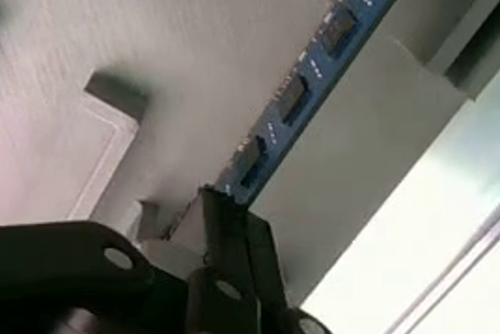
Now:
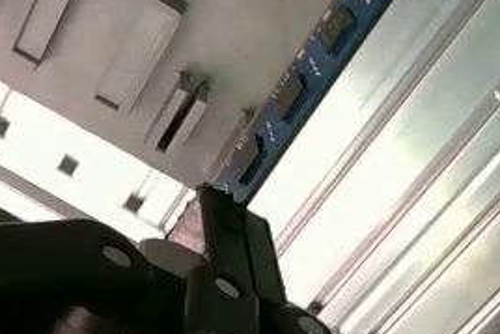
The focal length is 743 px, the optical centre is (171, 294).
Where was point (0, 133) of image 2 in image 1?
out of view
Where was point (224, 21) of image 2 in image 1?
[212, 127]
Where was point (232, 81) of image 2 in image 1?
hidden
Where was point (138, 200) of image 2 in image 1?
out of view
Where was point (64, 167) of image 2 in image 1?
out of view
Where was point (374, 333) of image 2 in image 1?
out of view
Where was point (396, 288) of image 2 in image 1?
out of view
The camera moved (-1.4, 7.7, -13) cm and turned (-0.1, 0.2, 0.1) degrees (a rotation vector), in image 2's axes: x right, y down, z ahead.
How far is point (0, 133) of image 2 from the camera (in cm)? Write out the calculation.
In image 1: out of view, so can't triangulate
Depth: about 38.0 cm
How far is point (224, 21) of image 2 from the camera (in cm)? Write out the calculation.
In image 1: (212, 127)
Lens distortion: small
Corrected for the turn = (212, 127) rotated by (0.1, -0.2, -0.1) degrees = (209, 126)
Disparity in y = 126 - 21 = 105 px
Pixels from centre = 126 - 294 = -168 px
Depth = (focal length * move down - pixels from centre * move ahead) / disparity = (743 * 7.7 - (-168) * (-13)) / 105 = (5721.1 - 2184) / 105 = 3537.1 / 105 = 33.7 cm
